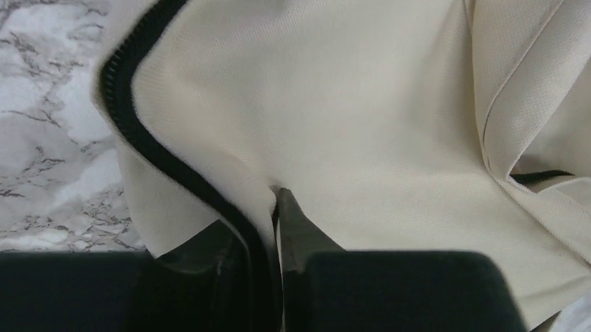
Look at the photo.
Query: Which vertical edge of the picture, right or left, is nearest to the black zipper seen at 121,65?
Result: Left
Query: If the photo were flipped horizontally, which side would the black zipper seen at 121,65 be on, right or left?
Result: Right
